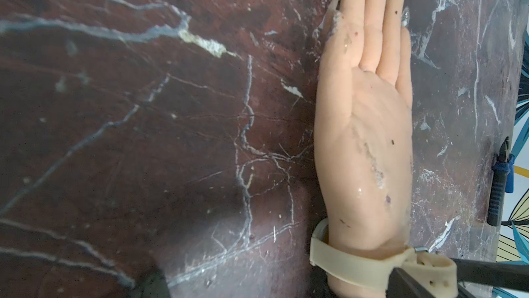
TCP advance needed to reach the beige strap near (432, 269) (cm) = 2
